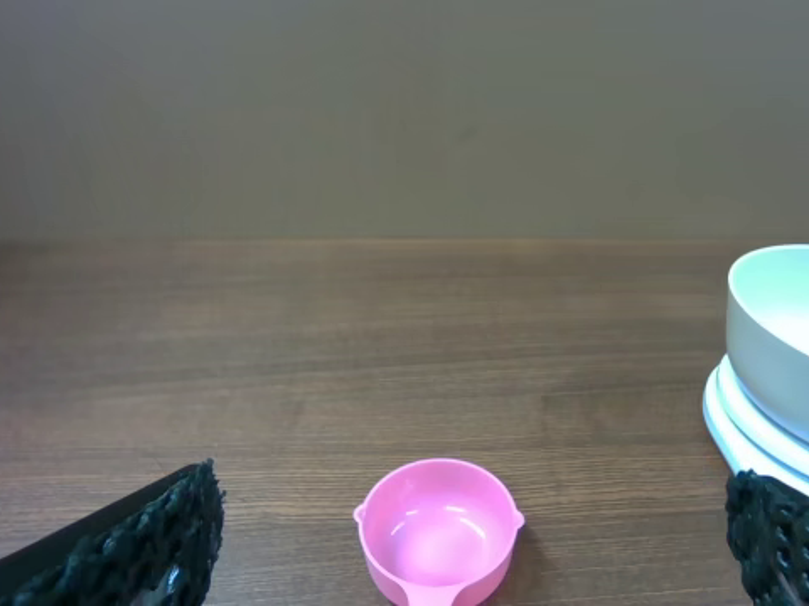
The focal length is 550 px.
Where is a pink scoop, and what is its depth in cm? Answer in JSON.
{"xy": [440, 520], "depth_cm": 28.3}
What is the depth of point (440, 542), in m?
0.28
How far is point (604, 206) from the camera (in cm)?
61.6
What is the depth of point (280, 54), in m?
0.51
